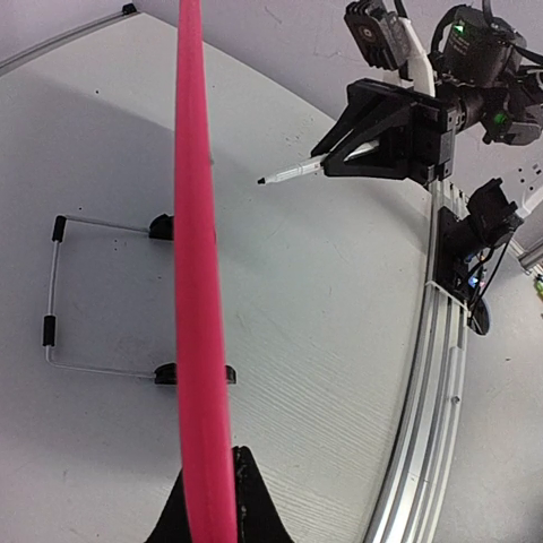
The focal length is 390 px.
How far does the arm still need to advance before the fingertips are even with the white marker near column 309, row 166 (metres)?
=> 0.205 metres.
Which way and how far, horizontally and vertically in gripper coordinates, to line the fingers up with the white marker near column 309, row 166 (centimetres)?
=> 6.0 centimetres to the right, then 3.7 centimetres up.
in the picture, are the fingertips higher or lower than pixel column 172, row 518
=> Higher.
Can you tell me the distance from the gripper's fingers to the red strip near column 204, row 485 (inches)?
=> 1.7 inches.
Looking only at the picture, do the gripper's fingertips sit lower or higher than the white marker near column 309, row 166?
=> Lower.
